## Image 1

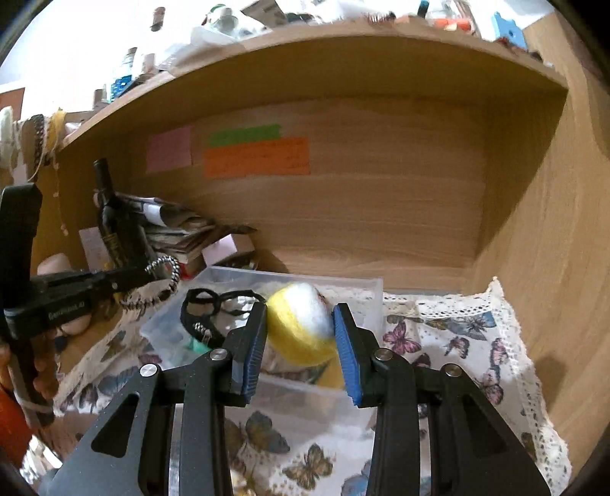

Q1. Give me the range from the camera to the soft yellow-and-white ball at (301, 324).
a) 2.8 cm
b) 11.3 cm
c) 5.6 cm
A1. b

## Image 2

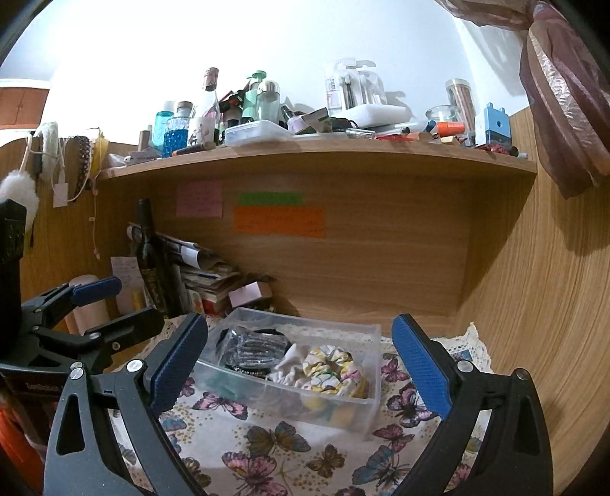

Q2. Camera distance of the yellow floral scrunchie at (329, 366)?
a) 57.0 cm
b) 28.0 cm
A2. b

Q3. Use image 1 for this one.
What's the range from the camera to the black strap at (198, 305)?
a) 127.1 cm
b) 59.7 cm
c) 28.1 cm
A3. c

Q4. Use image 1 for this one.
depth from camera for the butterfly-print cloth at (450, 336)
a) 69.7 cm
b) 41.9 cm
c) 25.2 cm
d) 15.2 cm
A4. c

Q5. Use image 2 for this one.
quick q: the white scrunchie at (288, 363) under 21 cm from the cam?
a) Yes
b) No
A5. b

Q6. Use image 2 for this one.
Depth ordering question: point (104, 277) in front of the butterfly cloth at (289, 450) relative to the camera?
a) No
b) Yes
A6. a

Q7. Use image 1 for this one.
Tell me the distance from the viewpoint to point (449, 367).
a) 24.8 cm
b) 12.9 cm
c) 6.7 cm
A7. c

